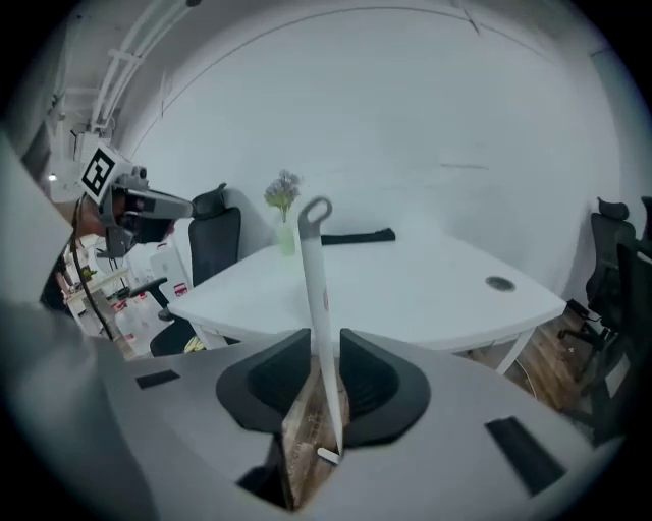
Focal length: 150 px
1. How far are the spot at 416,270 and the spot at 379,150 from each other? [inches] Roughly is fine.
roughly 22in
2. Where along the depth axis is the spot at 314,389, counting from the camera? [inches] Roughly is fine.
roughly 28in
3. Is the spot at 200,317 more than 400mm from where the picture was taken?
no
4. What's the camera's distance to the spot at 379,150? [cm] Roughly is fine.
roughly 57cm
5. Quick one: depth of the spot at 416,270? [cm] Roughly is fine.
roughly 34cm
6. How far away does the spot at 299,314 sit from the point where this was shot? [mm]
roughly 253mm
